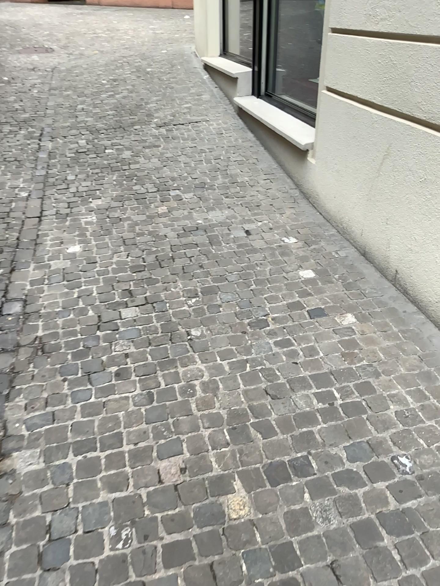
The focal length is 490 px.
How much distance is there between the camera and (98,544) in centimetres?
156

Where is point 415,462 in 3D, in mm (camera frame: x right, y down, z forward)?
(716, 643, 1785)

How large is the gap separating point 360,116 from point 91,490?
259 centimetres

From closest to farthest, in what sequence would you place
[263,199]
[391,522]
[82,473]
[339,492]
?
[391,522]
[339,492]
[82,473]
[263,199]

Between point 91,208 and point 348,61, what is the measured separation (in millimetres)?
2216

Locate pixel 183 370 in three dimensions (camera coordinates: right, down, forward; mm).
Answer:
(-167, 394, 2283)

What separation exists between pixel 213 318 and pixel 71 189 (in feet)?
7.68

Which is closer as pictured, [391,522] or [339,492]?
[391,522]

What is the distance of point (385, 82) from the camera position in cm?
272

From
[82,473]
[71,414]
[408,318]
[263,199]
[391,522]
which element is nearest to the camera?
[391,522]

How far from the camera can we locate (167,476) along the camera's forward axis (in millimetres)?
1782

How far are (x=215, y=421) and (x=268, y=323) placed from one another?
0.74 metres

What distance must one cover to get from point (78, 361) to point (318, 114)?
2.49 meters

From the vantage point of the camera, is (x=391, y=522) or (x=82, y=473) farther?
(x=82, y=473)

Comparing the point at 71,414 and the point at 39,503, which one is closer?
the point at 39,503

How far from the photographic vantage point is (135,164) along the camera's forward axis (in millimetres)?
4789

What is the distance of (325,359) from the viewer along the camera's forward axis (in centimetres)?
231

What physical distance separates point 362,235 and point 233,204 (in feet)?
4.00

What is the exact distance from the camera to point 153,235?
3557 millimetres

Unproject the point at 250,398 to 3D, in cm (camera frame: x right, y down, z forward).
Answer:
(13, 48, 212)

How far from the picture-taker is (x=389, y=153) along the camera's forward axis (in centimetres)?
274

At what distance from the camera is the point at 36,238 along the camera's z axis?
3586 millimetres

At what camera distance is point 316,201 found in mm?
3920
